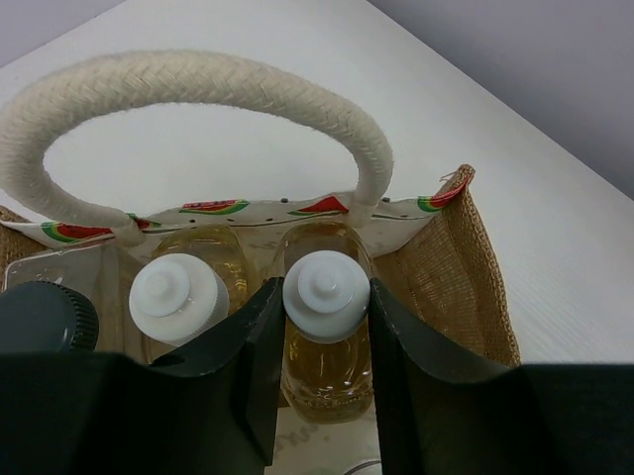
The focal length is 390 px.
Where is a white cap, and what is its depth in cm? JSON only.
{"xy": [327, 284], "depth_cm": 12.2}
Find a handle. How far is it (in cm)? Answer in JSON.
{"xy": [106, 84], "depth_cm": 6.3}
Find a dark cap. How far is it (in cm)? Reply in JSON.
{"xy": [45, 316], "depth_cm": 12.9}
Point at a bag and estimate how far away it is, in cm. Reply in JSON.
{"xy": [428, 244], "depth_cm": 23.0}
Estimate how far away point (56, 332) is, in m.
0.127
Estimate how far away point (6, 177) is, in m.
0.084
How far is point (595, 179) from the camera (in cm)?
35.7
